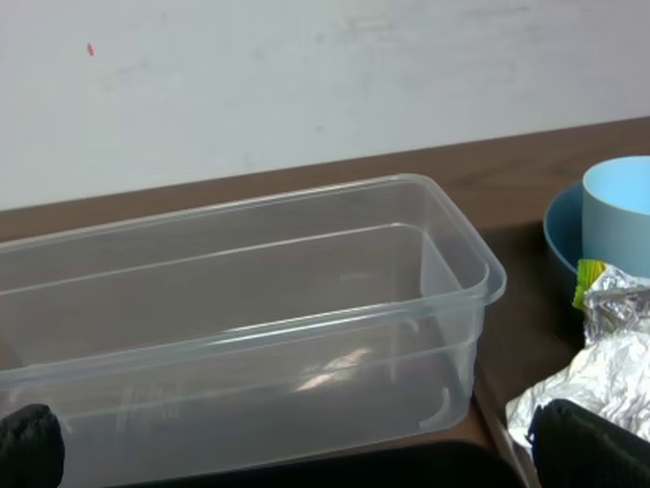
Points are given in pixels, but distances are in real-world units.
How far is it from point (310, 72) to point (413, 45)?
0.365ft

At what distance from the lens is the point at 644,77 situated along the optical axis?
1.922 feet

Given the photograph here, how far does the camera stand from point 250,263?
0.315 m

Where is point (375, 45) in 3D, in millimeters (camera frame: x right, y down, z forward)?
(52, -207, 543)

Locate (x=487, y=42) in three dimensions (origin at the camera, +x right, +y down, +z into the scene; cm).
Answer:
(16.9, -21.2, 55.2)

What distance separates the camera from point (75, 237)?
11.70 inches

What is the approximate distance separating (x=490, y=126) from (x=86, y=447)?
0.523 meters

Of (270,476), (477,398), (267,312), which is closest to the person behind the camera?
(270,476)

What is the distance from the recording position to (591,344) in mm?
264

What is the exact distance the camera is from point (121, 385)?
0.219 meters

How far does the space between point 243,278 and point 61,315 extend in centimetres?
12.2

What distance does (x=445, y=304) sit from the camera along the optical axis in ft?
0.729

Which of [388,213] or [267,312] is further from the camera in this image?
[267,312]

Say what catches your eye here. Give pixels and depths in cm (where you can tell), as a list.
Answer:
- clear tub (178,326)
- tissue (647,350): 24.7 cm

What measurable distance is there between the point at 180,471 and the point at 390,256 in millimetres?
169

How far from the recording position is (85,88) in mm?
538

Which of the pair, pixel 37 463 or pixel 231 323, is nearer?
pixel 37 463

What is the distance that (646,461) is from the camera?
0.234ft
